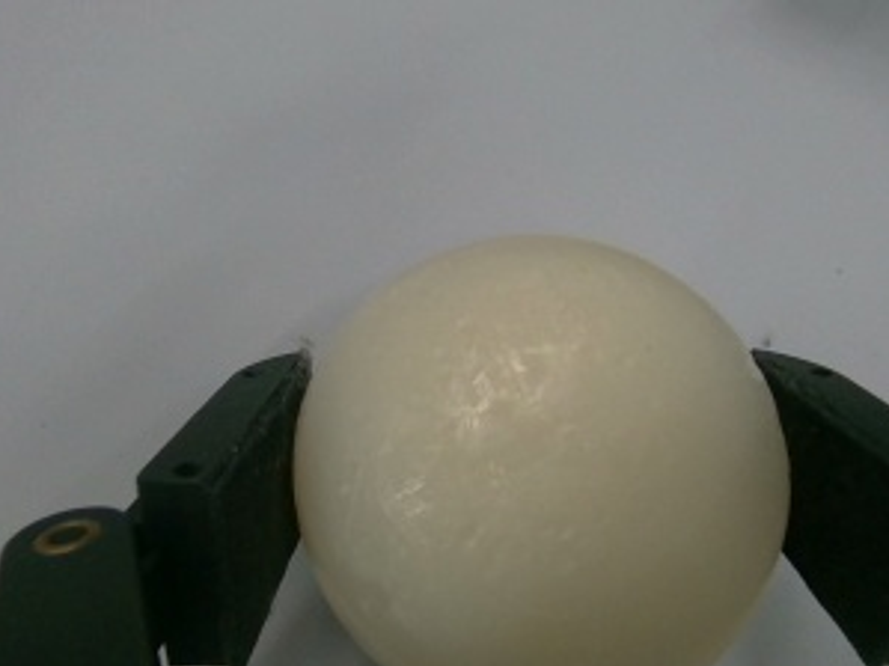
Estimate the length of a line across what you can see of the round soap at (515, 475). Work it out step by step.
Physical size ~ 6.1 cm
Edge pixels: (295, 475), (786, 475)
Size in pixels = 786 - 295 = 491 px
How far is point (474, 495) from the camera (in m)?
0.070
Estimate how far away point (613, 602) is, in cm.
6.8
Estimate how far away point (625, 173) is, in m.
0.139
